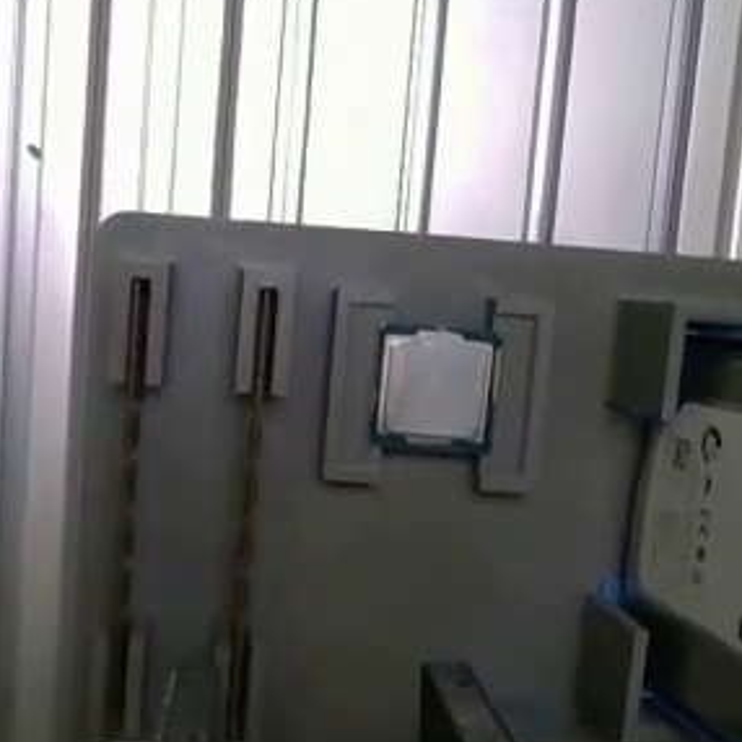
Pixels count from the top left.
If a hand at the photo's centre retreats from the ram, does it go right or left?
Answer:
right
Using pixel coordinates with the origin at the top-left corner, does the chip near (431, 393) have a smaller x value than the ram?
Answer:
no
